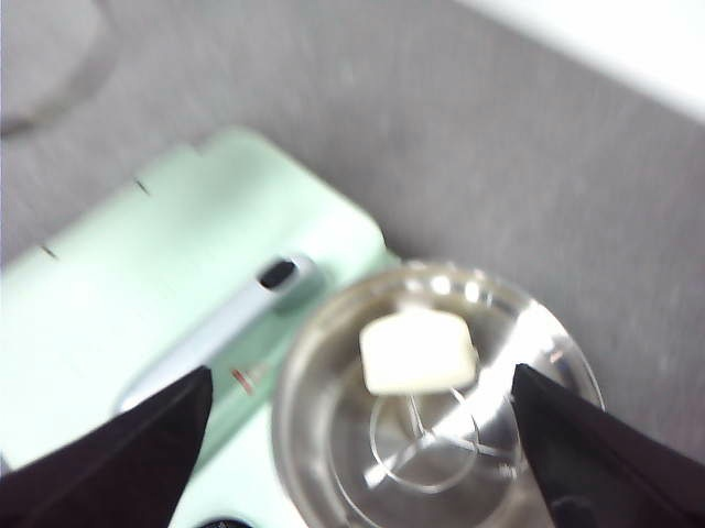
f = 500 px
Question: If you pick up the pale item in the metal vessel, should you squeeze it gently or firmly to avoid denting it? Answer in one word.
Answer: Gently

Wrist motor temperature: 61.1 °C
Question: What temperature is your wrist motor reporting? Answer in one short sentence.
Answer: My wrist motor is reporting 61.1 °C.

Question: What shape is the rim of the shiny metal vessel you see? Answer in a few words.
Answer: Round, like a circle

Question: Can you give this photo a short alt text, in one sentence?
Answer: A pale item sits in a shiny metal vessel next to a mint-green object with a grey handle.

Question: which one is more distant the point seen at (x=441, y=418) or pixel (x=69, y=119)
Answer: pixel (x=69, y=119)

